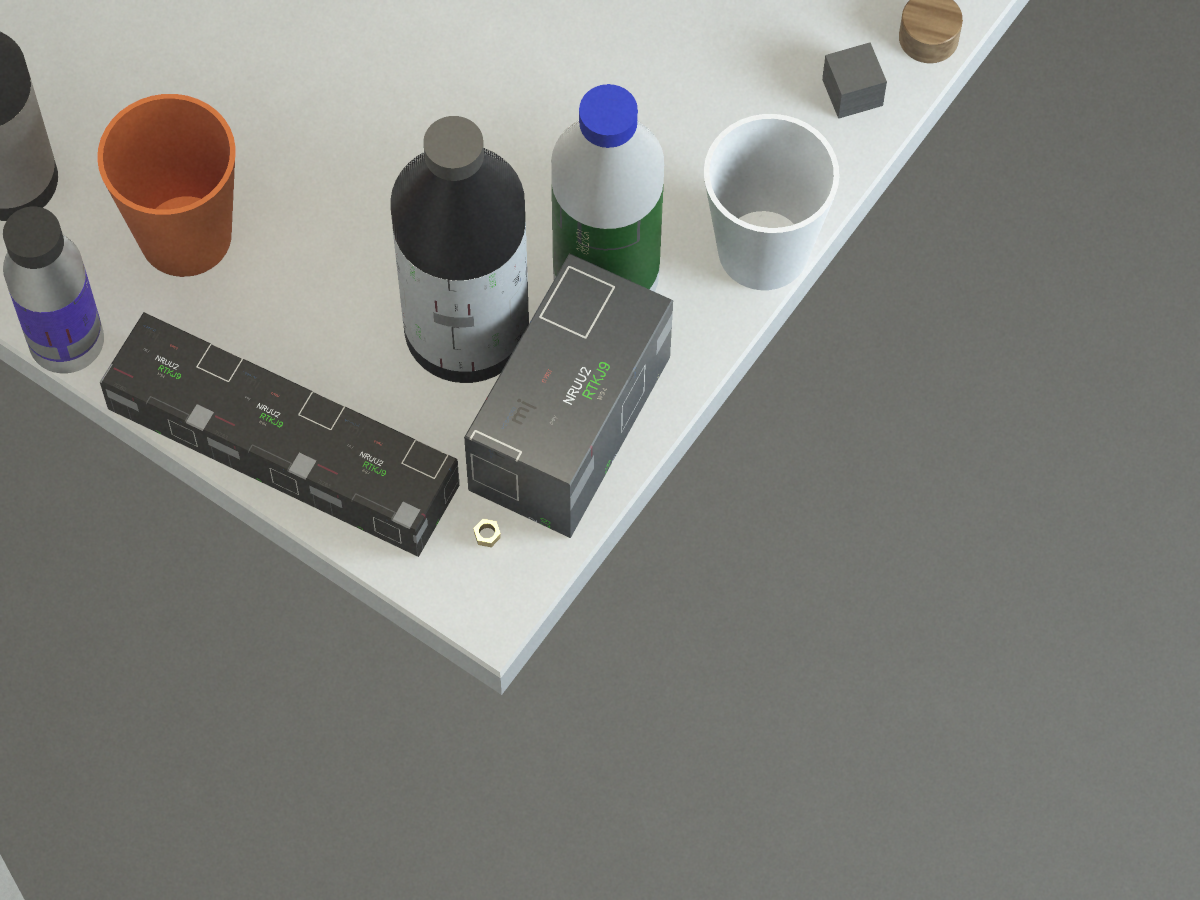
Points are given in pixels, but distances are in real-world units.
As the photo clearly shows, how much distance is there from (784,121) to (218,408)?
1.125ft

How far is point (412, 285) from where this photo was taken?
176.0 cm

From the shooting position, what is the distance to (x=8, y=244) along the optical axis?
5.695 ft

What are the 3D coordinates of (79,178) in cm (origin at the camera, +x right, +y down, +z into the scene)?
(-29.5, -15.4, 189.7)

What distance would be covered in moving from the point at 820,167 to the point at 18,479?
1.02 metres

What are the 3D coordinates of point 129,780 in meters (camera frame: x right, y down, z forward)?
(-0.357, 0.251, 2.539)

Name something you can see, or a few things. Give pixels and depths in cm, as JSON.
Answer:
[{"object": "bottle", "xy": [608, 189], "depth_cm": 173.6}, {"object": "block", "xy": [854, 80], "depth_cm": 189.4}]

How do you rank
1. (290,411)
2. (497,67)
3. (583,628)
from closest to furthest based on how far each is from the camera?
(290,411) < (497,67) < (583,628)

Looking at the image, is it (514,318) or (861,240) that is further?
(861,240)

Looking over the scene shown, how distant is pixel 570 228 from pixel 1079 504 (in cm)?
95.8

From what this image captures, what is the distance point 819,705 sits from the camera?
2.57m

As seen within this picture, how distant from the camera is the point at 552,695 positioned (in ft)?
8.43

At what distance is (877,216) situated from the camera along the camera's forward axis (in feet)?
8.99

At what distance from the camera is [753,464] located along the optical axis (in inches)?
104.27

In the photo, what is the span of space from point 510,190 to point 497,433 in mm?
131

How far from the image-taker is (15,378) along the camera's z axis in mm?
2676

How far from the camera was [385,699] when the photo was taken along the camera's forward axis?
256.6 centimetres

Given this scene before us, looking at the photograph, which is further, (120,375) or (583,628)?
(583,628)
